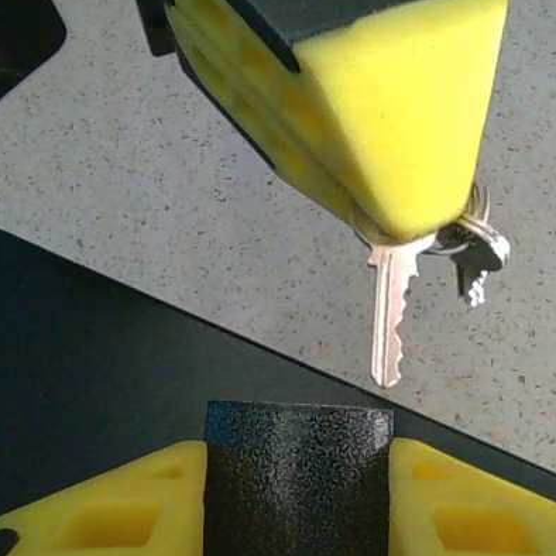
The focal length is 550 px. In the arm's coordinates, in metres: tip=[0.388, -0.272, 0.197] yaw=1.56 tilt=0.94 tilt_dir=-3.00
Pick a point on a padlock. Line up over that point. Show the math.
Padlock: at (298, 496)
Where the gripper would land: (295, 477)
Error right in the image ≈ 0.002 m
Error up in the image ≈ -0.004 m
Image right, in the arm's axes = (cos(yaw), sin(yaw)) = (cos(1.56), sin(1.56)) = (0.011, 1.000)
Image up, in the arm's axes = (-sin(yaw), cos(yaw)) = (-1.000, 0.011)
Move = error right * image right + error up * image up = 0.002 * (0.011, 1.000) + (-0.004) * (-1.000, 0.011) = (0.004, 0.002) m
Target = tip + move = (0.388, -0.272) + (0.004, 0.002) = (0.392, -0.270) m
Length of the move = sqrt(0.004^2 + 0.002^2) = 0.004 m
Lined up before moving (within 0.02 m)? 0.004 < 0.02, so yes
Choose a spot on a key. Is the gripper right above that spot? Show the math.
Key: at (390, 311)
Where the gripper would land: (295, 477)
Error right in the image ≈ 0.018 m
Error up in the image ≈ 0.024 m
Image right, in the arm's axes = (cos(yaw), sin(yaw)) = (cos(1.56), sin(1.56)) = (0.011, 1.000)
Image up, in the arm's axes = (-sin(yaw), cos(yaw)) = (-1.000, 0.011)
Move = error right * image right + error up * image up = 0.018 * (0.011, 1.000) + 0.024 * (-1.000, 0.011) = (-0.024, 0.018) m
Target = tip + move = (0.388, -0.272) + (-0.024, 0.018) = (0.364, -0.254) m
Length of the move = sqrt((-0.024)^2 + 0.018^2) = 0.030 m
Lined up (within 0.02 m)? 0.030 >= 0.02, so no
